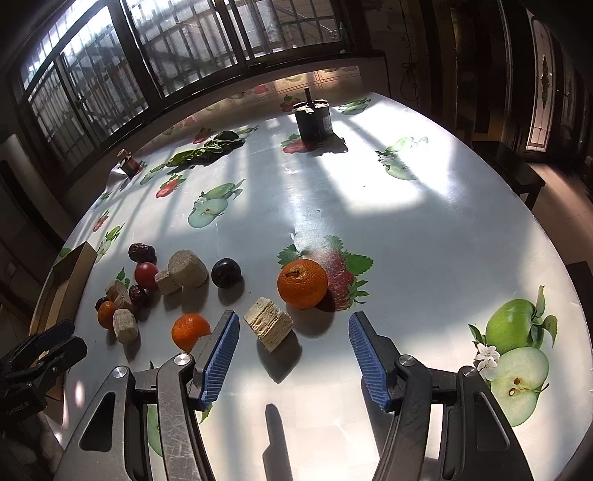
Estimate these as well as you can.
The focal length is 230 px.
distance from camera to the large orange at (x=302, y=283) ... 6 inches
the surface at (x=118, y=168)/the surface at (x=283, y=321) farther from lens ... The surface at (x=118, y=168)
camera-to-beige chunk at (x=268, y=323) distance ... 5 inches
measured depth of the surface at (x=223, y=298) ... 8 inches
